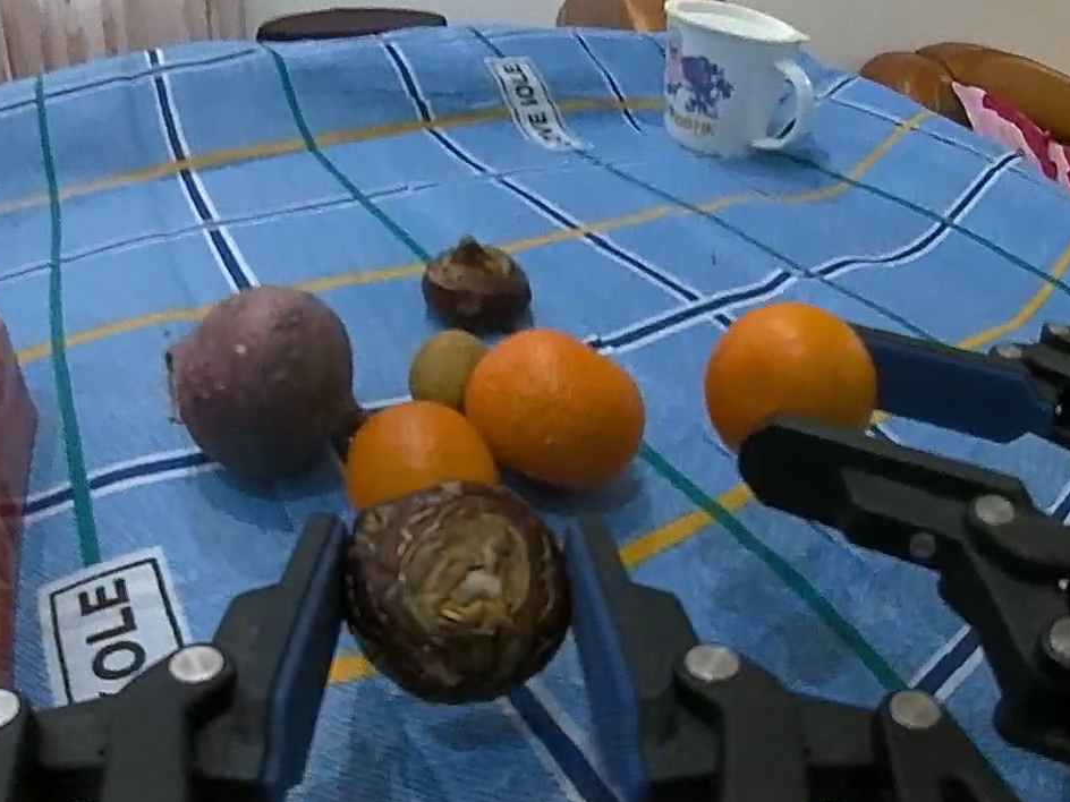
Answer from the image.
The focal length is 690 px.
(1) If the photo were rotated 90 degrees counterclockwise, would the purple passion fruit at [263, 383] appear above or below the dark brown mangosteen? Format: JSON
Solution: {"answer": "below"}
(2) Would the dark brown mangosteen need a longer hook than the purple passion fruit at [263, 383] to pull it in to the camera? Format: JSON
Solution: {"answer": "no"}
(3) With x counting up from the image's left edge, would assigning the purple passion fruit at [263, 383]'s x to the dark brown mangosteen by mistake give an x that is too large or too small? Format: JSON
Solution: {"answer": "too small"}
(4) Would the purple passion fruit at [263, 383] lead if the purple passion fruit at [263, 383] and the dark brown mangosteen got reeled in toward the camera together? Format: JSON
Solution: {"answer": "no"}
